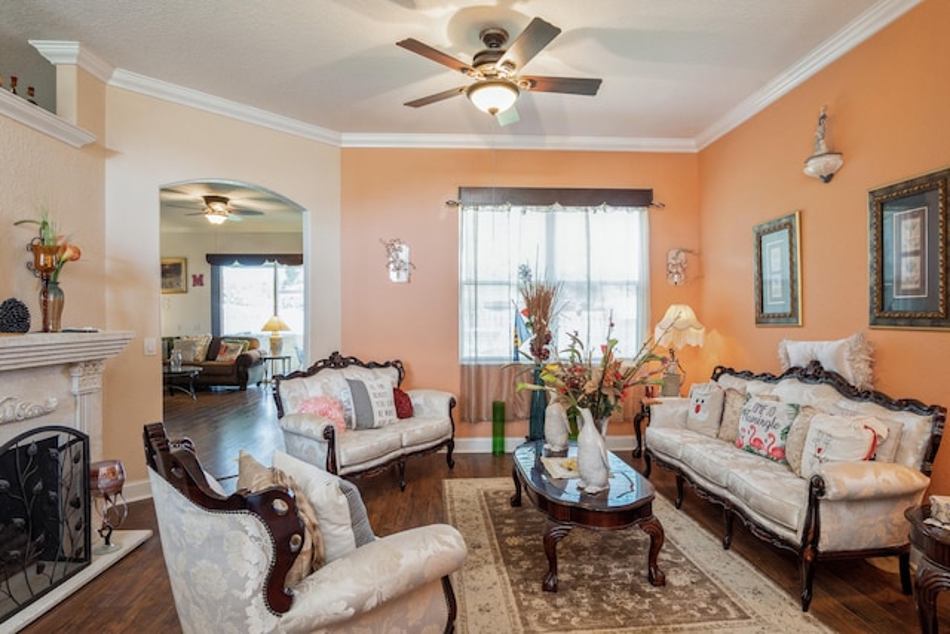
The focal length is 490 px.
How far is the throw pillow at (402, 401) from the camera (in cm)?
415.6
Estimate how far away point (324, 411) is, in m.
3.65
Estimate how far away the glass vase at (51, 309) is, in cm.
270.5
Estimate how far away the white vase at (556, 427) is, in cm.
313.5
